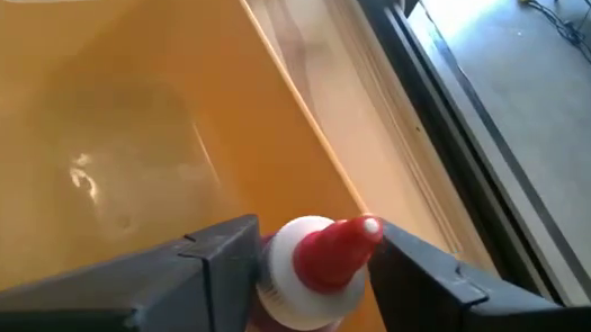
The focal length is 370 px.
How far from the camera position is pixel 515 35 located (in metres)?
2.217

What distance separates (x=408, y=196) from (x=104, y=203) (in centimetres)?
17.8

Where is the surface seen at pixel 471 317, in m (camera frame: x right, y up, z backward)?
(0.028, -0.024, -0.058)

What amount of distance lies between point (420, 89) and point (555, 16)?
9.563 feet

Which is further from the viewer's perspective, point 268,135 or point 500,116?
point 500,116

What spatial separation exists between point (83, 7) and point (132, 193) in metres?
0.095

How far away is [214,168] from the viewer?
0.199 metres

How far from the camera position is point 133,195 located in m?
0.178

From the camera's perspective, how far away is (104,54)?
199mm

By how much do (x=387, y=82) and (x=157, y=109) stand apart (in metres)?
0.176

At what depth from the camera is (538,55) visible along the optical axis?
7.150 feet

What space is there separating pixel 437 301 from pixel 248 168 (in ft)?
0.425

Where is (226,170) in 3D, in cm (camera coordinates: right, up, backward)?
(-3.7, -0.2, -19.6)

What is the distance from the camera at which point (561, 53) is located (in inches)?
89.74

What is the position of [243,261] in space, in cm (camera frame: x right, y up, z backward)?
(-1.2, -2.2, -8.3)

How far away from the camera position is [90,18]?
0.181 m

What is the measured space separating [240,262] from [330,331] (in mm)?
32

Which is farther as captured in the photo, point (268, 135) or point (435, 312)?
point (268, 135)

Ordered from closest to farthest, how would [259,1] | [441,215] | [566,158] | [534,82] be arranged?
[441,215] < [259,1] < [566,158] < [534,82]

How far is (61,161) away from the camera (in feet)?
0.572

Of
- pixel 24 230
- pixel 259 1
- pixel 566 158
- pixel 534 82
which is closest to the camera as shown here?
pixel 24 230

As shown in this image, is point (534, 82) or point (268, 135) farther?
point (534, 82)

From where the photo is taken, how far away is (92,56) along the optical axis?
197mm
